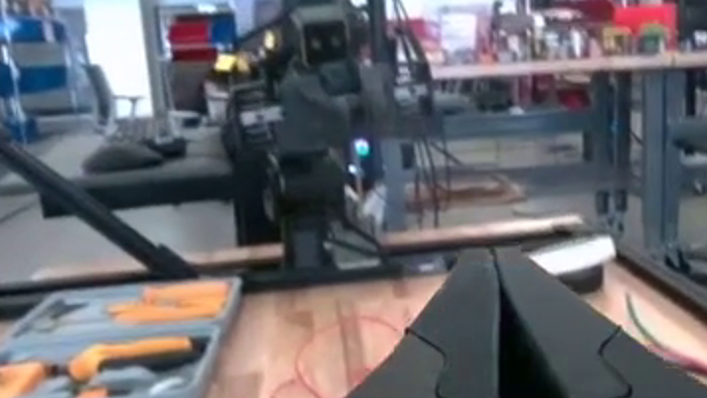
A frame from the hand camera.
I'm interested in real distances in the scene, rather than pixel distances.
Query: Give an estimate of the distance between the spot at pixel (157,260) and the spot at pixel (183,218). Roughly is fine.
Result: 0.4 m or so.
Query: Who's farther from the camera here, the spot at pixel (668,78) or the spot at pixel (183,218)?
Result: The spot at pixel (668,78) is the farther one.
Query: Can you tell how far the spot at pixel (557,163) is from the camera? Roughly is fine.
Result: 3.4 m or so.
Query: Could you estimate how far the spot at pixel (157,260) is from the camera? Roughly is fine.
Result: The spot at pixel (157,260) sits about 0.8 m away.
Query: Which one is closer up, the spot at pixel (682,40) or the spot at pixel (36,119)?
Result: Closer: the spot at pixel (682,40)
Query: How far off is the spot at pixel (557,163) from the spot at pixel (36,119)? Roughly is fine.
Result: About 4.3 m, straight-line.
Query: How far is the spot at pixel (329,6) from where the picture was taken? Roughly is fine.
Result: Depth: 0.6 m.
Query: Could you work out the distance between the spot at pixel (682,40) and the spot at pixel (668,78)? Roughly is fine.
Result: I get 0.5 m.
